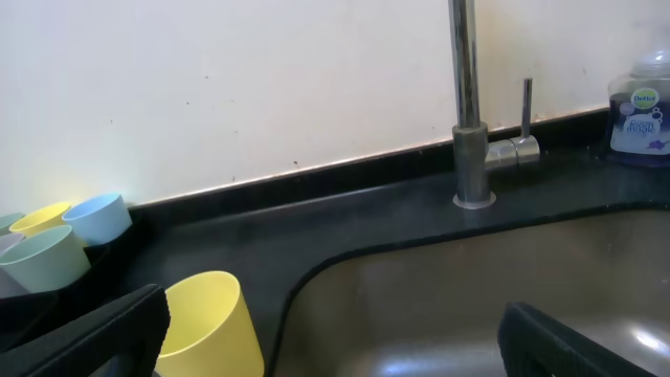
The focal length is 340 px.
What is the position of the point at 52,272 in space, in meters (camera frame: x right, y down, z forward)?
(-0.323, 0.093, 0.391)

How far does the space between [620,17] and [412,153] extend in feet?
0.939

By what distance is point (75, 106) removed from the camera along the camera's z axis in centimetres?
47.7

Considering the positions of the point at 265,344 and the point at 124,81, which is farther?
the point at 124,81

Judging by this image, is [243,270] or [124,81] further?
[124,81]

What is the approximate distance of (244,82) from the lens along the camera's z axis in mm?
451

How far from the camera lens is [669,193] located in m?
0.345

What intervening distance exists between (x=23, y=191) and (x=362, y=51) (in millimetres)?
571

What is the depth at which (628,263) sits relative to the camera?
366 millimetres

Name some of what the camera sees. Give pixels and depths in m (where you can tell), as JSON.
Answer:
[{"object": "faucet", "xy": [467, 105], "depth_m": 0.365}, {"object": "soap bottle", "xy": [640, 113], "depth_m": 0.379}, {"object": "yellow cup", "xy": [209, 320]}]

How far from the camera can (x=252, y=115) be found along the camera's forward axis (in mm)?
470

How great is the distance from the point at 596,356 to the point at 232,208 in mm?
497

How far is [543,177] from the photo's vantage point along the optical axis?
1.384 ft

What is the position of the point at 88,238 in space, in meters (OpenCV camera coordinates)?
(-0.335, 0.064, 0.464)

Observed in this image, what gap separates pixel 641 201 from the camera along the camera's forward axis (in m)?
0.345

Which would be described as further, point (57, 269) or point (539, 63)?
point (539, 63)

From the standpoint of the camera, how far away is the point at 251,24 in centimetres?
42.1

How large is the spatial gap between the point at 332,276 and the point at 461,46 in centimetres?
27.4
